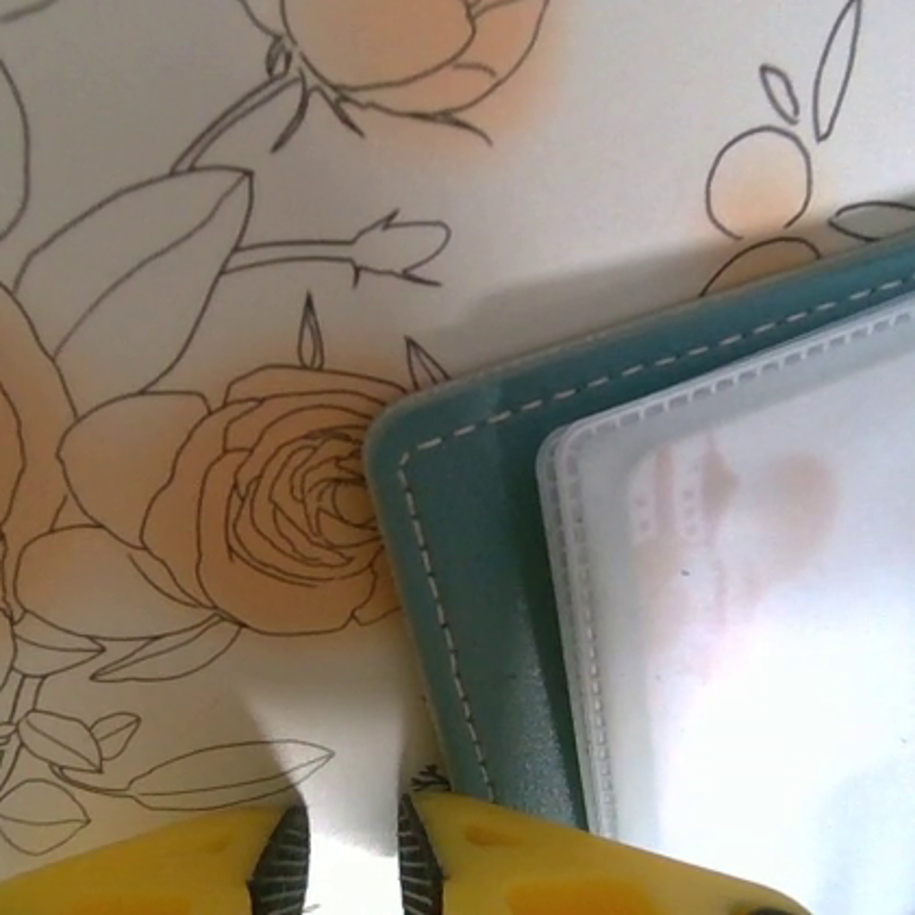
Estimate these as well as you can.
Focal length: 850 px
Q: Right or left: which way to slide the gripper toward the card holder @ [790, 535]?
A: Right
